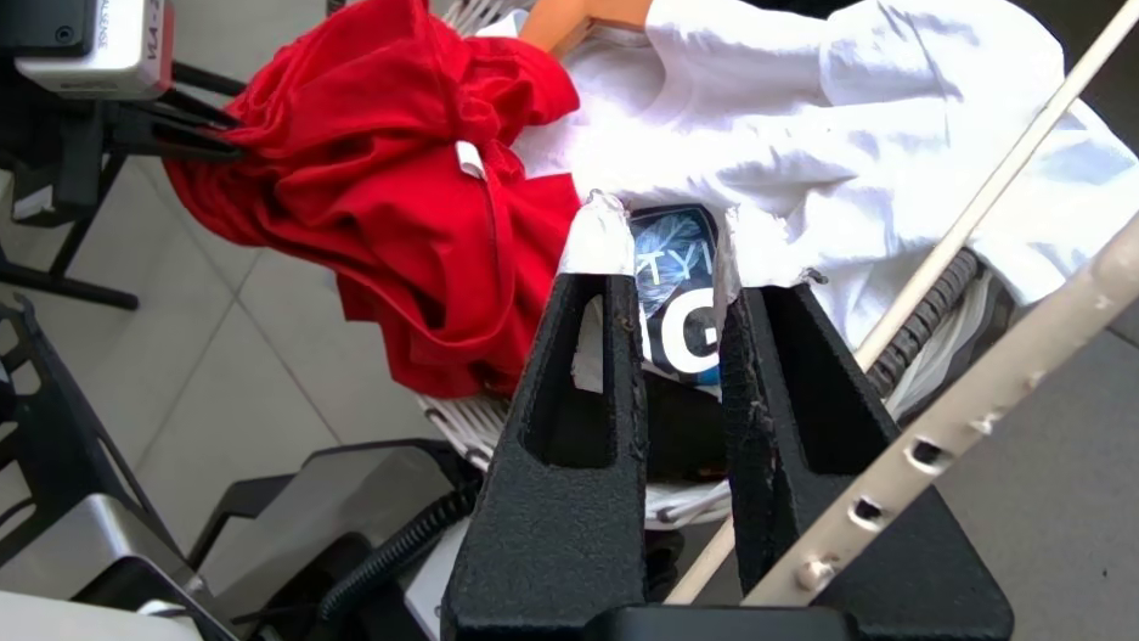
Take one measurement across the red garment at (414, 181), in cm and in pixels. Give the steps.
Physical span ≈ 15.8 cm
Edge pixels: (338, 277), (525, 45)
Apparent span = √((525 - 338)² + (277 - 45)²) = 298 px
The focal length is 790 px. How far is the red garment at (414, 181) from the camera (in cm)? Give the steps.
Depth = focal length × physical span / apparent span = 790 × 15.8 / 298 = 41.9 cm
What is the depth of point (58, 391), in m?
0.604
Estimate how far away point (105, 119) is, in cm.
32.0
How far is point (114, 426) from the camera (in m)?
1.274
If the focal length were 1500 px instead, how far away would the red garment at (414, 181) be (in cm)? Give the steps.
Depth = focal length × physical span / apparent span = 1500 × 15.8 / 298 = 79.5 cm
